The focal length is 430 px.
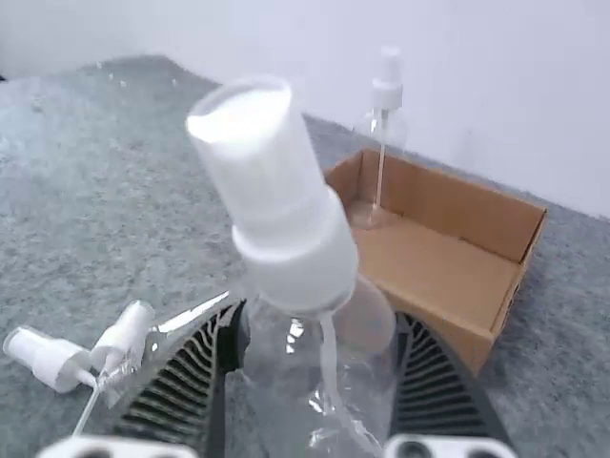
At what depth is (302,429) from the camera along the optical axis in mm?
115

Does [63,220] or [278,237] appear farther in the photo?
[63,220]

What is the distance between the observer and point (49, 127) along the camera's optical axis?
46.5 centimetres

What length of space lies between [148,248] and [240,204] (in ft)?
0.890

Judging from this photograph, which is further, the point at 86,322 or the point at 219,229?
the point at 219,229

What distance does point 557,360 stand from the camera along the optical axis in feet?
0.887

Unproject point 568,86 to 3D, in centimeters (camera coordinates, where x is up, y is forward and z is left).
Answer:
(12.8, 38.6, -22.8)

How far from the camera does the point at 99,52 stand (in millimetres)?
775

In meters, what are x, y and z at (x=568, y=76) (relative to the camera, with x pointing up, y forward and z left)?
(0.135, 0.382, -0.226)

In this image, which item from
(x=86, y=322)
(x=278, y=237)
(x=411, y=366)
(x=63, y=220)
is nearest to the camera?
(x=278, y=237)

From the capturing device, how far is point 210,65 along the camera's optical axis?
0.629m

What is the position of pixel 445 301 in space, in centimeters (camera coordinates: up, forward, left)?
(-5.0, 30.1, -9.2)

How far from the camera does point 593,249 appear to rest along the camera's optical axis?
1.233 feet

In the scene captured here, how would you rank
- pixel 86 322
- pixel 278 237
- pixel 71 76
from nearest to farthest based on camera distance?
pixel 278 237 → pixel 86 322 → pixel 71 76

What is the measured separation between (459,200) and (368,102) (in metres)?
0.212

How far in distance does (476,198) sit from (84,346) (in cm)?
28.8

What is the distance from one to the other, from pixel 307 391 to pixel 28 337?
7.56 inches

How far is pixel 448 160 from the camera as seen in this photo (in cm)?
48.2

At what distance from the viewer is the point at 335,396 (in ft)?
0.349

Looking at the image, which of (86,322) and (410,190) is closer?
(86,322)

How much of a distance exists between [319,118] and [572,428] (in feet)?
1.406

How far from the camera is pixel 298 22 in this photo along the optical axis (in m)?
0.515

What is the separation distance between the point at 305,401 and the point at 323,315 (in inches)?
1.17
